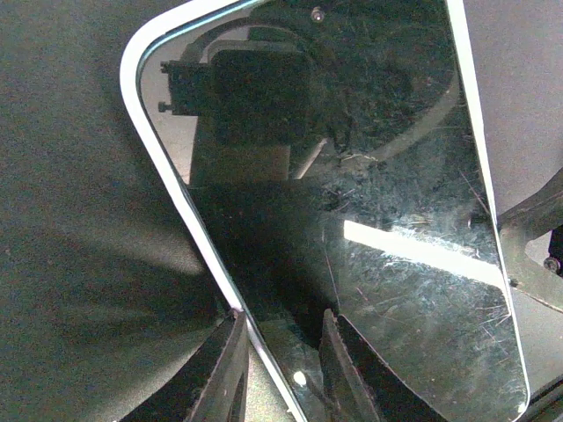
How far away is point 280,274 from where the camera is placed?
95 mm

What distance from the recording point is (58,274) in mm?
84

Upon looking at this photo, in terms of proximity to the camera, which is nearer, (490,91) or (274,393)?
(274,393)

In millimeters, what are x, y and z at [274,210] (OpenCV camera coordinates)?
(-2, -1, 92)

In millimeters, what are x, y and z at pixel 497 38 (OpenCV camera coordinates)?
(104, -84, 164)

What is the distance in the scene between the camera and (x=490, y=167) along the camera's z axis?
17.7 cm

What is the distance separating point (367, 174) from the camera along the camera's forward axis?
9.4 centimetres

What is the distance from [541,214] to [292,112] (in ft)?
0.307

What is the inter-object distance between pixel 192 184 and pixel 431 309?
0.082 metres

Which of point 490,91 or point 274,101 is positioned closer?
point 274,101

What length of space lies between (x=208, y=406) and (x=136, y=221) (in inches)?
2.12

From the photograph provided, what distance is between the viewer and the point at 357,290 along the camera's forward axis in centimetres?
10.1

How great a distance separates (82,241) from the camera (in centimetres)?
8.6

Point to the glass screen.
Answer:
(369, 176)

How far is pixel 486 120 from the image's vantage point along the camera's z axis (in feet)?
0.554

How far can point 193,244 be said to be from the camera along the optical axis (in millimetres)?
101

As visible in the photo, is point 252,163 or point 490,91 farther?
point 490,91
